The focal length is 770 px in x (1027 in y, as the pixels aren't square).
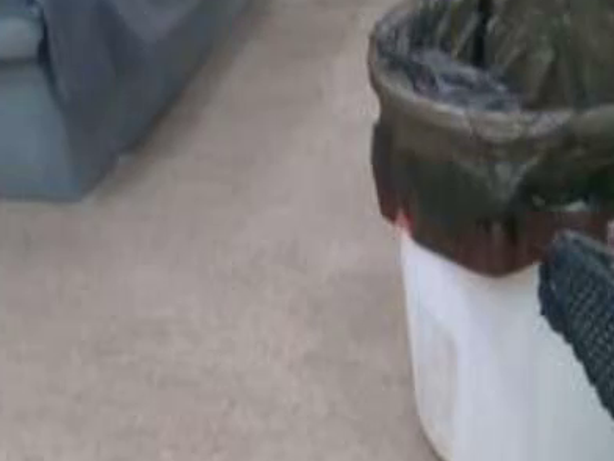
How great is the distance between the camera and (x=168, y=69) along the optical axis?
4.330 ft

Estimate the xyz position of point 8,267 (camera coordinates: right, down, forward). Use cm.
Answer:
(-38.9, 3.7, 96.3)

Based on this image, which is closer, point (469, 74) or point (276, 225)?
point (469, 74)

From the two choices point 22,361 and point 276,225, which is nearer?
point 22,361

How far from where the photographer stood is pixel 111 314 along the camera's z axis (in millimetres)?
858

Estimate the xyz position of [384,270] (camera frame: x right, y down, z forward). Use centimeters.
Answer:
(8.1, 3.4, 87.4)

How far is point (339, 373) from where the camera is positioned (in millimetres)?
742

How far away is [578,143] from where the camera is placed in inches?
18.87

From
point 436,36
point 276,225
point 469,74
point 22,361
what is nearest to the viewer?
point 469,74

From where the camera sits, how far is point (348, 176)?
1.056 m

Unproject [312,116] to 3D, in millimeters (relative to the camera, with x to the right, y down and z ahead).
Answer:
(5, -132, 1234)

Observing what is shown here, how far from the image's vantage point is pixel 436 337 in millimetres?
619

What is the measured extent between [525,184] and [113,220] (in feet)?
2.175

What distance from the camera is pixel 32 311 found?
2.870 feet

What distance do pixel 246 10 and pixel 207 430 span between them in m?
1.155

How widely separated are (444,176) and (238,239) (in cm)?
45.5

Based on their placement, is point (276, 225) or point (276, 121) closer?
point (276, 225)

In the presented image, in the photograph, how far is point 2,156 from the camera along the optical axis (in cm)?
108.7

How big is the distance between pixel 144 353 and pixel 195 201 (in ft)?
0.960

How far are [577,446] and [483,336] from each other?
7.9 cm

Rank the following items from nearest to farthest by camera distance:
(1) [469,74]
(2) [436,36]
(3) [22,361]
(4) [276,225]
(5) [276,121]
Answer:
(1) [469,74]
(2) [436,36]
(3) [22,361]
(4) [276,225]
(5) [276,121]

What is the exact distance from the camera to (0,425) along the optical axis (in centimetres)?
71.5

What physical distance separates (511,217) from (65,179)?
2.416 ft
